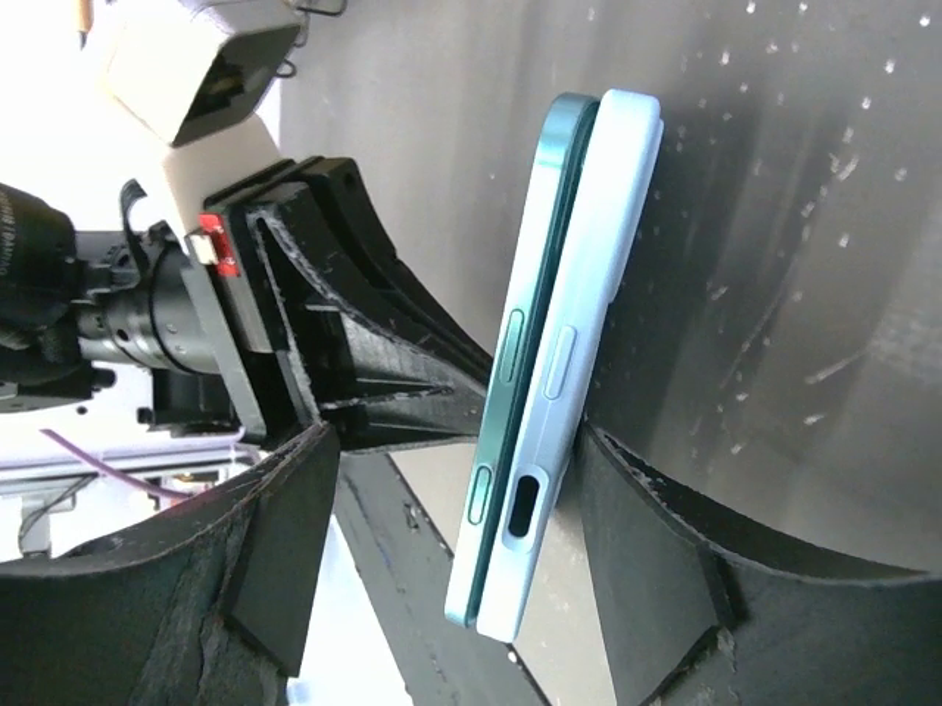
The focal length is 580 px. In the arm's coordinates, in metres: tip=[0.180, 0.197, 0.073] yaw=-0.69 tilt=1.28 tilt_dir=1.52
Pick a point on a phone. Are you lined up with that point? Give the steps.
Phone: at (567, 125)
Where the gripper would land if lowered vertically: (643, 424)
Error right in the image ≈ 0.026 m (measured parallel to the ground, though from here the point appears left of the landing spot)
Error up in the image ≈ 0.075 m
Image right, in the arm's axes = (cos(yaw), sin(yaw)) = (cos(-0.69), sin(-0.69)) = (0.771, -0.637)
Image up, in the arm's axes = (-sin(yaw), cos(yaw)) = (0.637, 0.771)
Move = error right · image right + error up · image up = 0.026 · (0.771, -0.637) + 0.075 · (0.637, 0.771) = (0.068, 0.041) m
New position = tip + move = (0.180, 0.197) + (0.068, 0.041) = (0.248, 0.238) m
Distance to move = √(0.068² + 0.041²) = 0.079 m
Lined up (within 0.02 m)? 0.079 ≥ 0.02, so no
